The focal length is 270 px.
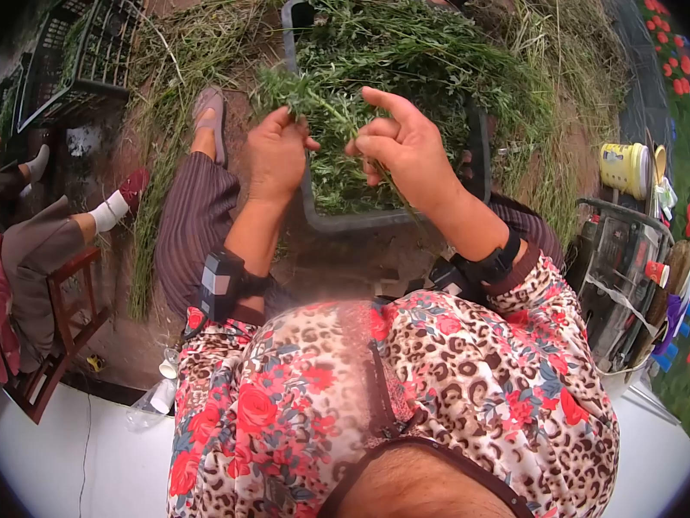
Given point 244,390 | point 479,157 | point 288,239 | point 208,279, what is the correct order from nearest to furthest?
point 244,390 < point 208,279 < point 479,157 < point 288,239

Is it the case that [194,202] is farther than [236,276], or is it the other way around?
[194,202]

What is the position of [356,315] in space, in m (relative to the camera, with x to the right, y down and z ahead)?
(0.011, 0.059, 0.274)

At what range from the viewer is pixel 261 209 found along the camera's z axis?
25.7 cm

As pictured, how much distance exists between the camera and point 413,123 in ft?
0.698

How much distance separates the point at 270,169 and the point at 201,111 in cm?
47.6

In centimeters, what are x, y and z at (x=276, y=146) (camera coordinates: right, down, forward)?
(-6.9, -11.2, 24.3)

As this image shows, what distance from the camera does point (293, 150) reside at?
24.7cm

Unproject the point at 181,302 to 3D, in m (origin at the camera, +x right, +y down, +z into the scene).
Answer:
(-0.206, 0.057, 0.289)

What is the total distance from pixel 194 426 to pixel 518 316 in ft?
1.144

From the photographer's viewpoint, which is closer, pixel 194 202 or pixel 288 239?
pixel 194 202

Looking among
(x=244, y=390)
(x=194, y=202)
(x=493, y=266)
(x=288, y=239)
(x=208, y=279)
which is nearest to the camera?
(x=244, y=390)

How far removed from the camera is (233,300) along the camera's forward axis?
25.5 centimetres

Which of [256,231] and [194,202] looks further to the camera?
[194,202]

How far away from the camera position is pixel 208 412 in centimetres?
18.0

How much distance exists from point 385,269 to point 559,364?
617mm

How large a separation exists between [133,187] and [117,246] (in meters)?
0.242

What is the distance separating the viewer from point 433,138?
21.1cm

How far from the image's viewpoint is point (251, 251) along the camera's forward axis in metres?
0.266

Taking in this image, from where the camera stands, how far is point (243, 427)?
15.2 cm

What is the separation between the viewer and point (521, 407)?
144mm

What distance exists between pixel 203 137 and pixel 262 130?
38.8 centimetres

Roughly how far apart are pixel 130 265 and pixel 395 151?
0.873 meters
